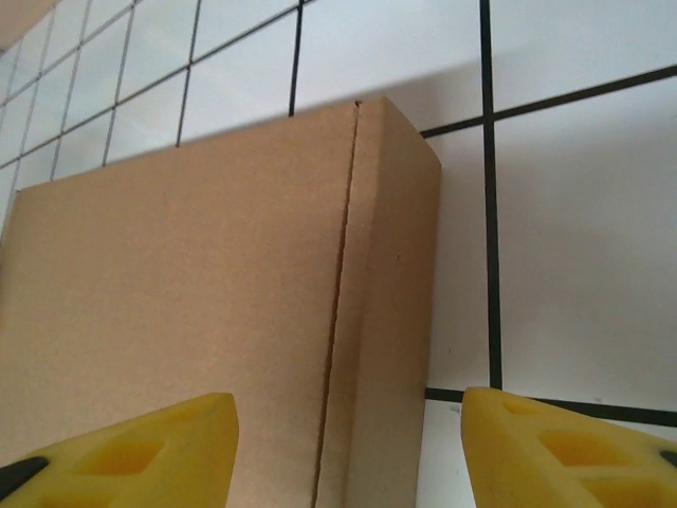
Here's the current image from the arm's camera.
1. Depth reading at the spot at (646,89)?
5.0 in
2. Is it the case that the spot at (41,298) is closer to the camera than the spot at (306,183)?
no
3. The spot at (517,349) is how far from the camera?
5.2 in
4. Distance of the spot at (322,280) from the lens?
4.7 in
